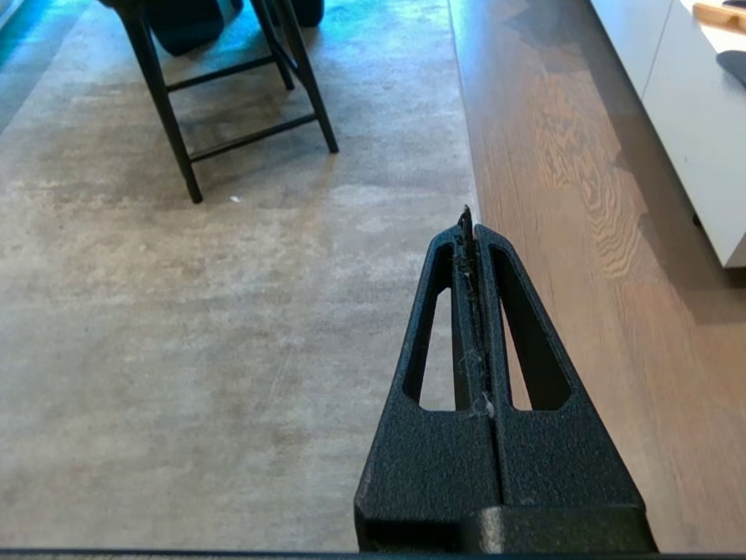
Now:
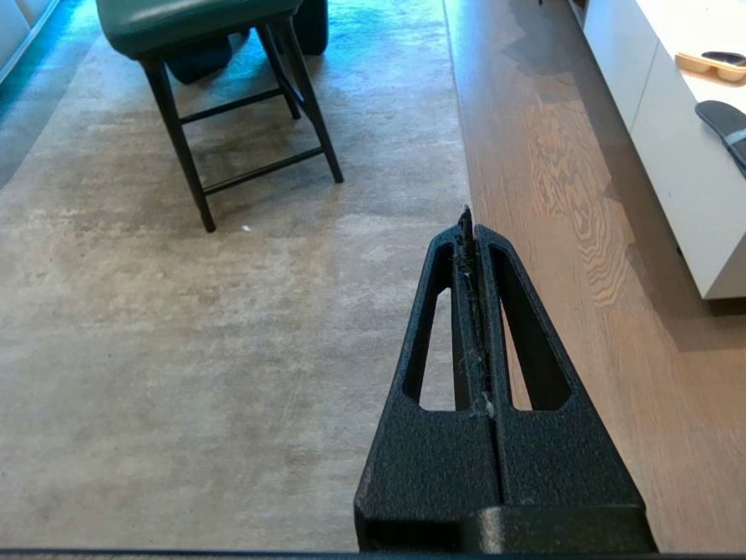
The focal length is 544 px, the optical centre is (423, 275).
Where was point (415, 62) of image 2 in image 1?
[415, 33]
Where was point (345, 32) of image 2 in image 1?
[341, 4]
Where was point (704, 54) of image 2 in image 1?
[725, 3]
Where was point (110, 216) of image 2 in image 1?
[92, 188]
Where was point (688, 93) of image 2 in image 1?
[707, 45]
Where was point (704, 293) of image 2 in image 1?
[725, 261]
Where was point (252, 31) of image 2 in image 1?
[245, 2]
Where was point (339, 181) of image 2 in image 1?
[334, 151]
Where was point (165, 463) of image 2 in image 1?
[142, 442]
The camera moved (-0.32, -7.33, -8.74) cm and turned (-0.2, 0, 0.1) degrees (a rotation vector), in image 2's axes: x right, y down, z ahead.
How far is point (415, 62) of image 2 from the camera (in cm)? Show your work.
Match in image 1: (415, 33)
Lens distortion: small
Without the rotation = (415, 33) rotated by (0.2, 0, -0.1) degrees = (415, 31)
Shift in y = 31 - 62 = -31 px
Pixels from centre = 31 - 275 = -244 px
Depth = (focal length · move down - pixels from centre · move ahead) / shift = (544 · (-7.33) - (-244) · (-8.74)) / (-31) = (-3987.52 - 2132.56) / (-31) = -6120.08 / (-31) = 197.4 cm
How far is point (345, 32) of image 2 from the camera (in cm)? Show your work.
Match in image 1: (341, 4)
Lens distortion: small
Without the rotation = (341, 4) rotated by (0.2, 0, -0.1) degrees = (340, 2)
Shift in y = 2 - 32 = -30 px
Pixels from centre = 2 - 275 = -273 px
Depth = (focal length · move down - pixels from centre · move ahead) / shift = (544 · (-7.33) - (-273) · (-8.74)) / (-30) = (-3987.52 - 2386.02) / (-30) = -6373.54 / (-30) = 212.5 cm
